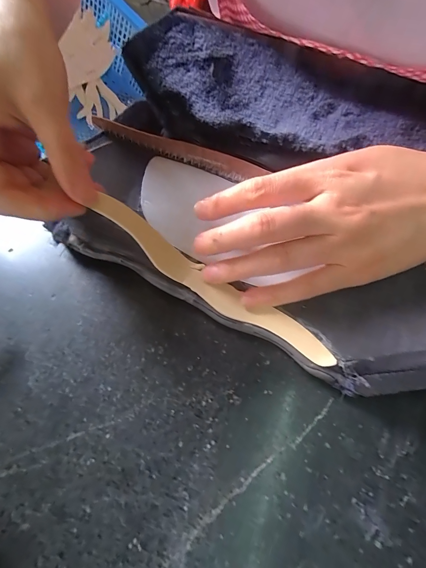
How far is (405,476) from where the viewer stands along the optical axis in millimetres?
155

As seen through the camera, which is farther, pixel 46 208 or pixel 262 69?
pixel 262 69

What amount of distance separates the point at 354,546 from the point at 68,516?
0.483 feet

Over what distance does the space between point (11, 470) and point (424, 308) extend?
0.844ft

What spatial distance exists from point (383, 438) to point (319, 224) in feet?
0.406

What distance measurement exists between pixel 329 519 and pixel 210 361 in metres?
0.101

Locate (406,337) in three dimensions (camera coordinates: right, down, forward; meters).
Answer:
(0.110, 0.030, 0.166)

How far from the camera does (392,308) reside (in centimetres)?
17.6

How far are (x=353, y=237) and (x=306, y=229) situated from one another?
27 mm

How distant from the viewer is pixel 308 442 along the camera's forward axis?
0.165m

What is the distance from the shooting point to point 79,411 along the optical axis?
0.178 metres

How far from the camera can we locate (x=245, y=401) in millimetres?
176

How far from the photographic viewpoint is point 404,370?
15.8 cm

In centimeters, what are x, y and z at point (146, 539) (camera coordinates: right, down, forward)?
(-3.4, 13.1, 15.0)

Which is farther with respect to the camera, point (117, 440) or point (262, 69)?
point (262, 69)

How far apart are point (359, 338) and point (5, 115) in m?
0.233

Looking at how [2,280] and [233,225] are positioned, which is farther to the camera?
[2,280]

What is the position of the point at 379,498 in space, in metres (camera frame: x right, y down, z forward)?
(0.086, 0.111, 0.152)

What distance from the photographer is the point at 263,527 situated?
0.150m

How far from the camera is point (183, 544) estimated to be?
0.148 meters

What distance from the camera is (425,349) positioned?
16.0cm
